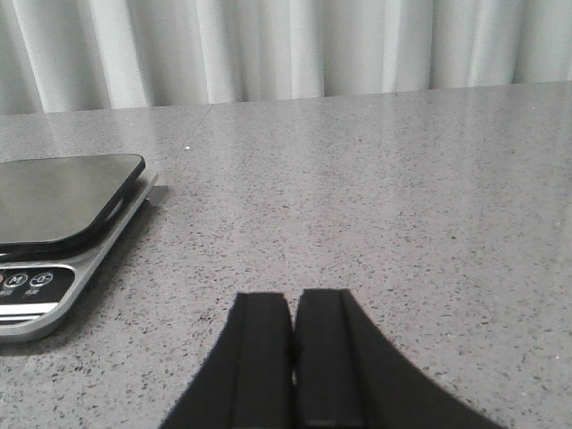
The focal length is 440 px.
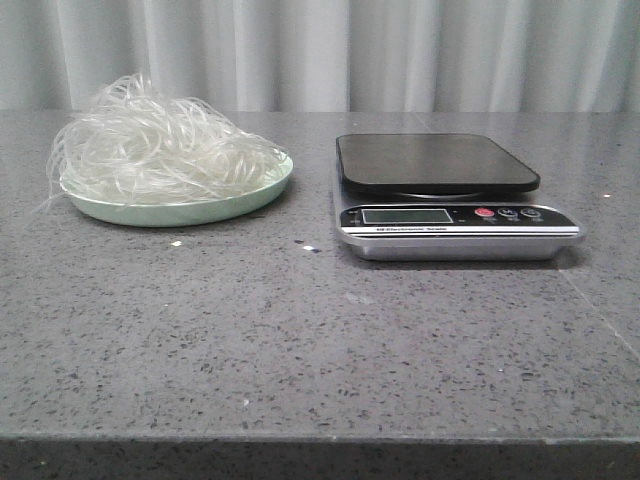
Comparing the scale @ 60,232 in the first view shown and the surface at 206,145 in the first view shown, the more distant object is the surface at 206,145 in the first view shown.
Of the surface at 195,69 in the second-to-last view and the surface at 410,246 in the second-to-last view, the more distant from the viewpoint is the surface at 195,69 in the second-to-last view.
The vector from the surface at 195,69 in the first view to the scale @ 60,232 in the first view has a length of 48.7 centimeters.
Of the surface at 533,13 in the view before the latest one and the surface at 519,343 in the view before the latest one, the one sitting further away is the surface at 533,13 in the view before the latest one.
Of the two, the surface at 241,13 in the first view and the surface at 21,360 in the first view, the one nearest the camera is the surface at 21,360 in the first view.
